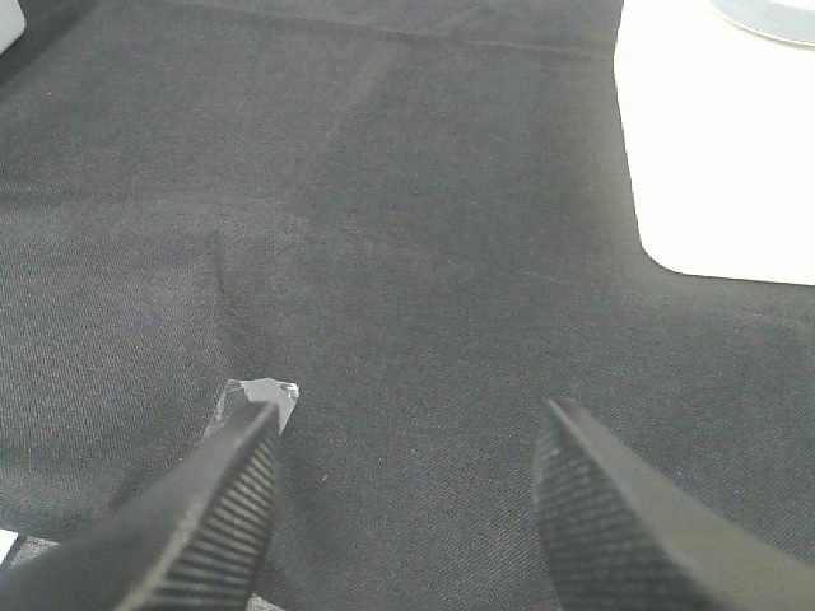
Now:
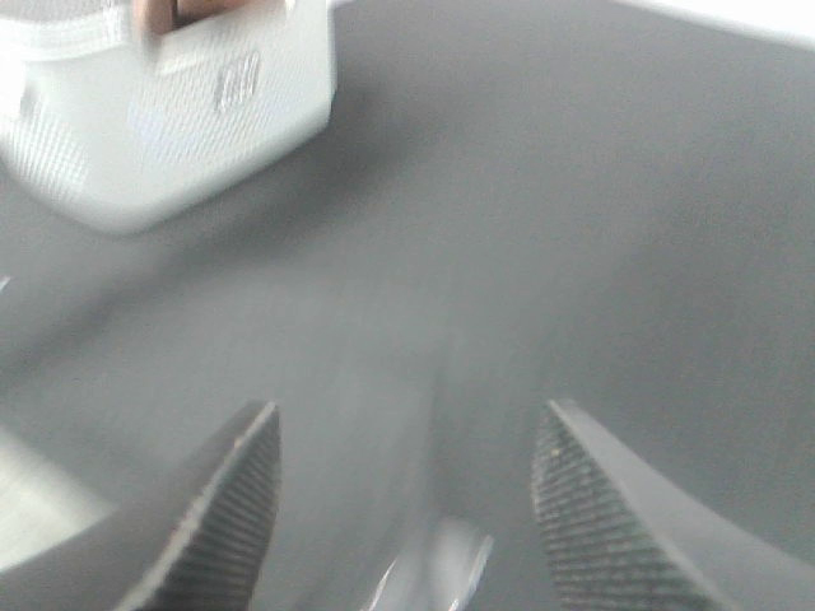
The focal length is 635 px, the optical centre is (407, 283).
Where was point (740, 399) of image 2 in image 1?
[486, 182]
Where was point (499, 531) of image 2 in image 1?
[299, 352]
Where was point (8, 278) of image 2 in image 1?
out of view
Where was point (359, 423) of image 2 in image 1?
[137, 305]
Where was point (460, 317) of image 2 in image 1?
[220, 183]
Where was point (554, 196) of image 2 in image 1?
[290, 51]
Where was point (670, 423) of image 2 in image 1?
[432, 218]
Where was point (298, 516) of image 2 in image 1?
[92, 406]
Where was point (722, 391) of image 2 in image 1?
[471, 181]
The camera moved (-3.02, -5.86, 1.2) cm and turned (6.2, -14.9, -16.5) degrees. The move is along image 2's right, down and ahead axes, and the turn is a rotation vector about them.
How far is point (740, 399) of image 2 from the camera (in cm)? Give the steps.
Same point in image 1: (486, 182)
Lens distortion: small
Without the rotation = (486, 182) rotated by (-6.2, 14.9, 16.5) degrees = (677, 299)
Parallax in y = 299 - 399 = -100 px
Pixels from centre = 299 - 283 = 16 px
Depth = (focal length * move down - pixels from centre * move ahead) / parallax = (635 * (-5.86) - 16 * 1.2) / (-100) = (-3721.1 - 19.2) / (-100) = -3740.3 / (-100) = 37.4 cm
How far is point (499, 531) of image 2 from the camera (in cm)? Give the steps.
Same point in image 1: (299, 352)
Lens distortion: small
Without the rotation = (299, 352) rotated by (-6.2, 14.9, 16.5) degrees = (438, 410)
Parallax in y = 410 - 531 = -121 px
Pixels from centre = 410 - 283 = 127 px
Depth = (focal length * move down - pixels from centre * move ahead) / parallax = (635 * (-5.86) - 127 * 1.2) / (-121) = (-3721.1 - 152.4) / (-121) = -3873.5 / (-121) = 32.0 cm
